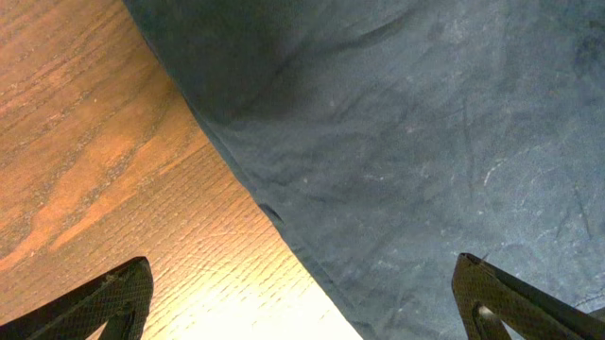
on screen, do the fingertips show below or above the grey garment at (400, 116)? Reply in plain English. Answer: The fingertips appear below the grey garment at (400, 116) in the image.
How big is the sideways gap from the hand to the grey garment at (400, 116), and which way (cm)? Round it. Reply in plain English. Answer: Measured sideways from the fingers, the position of the grey garment at (400, 116) is 7 cm to the right.
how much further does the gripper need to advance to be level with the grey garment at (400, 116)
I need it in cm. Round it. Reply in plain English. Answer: In the gripper's forward direction, the gap from the tips to the grey garment at (400, 116) measures 13 cm.
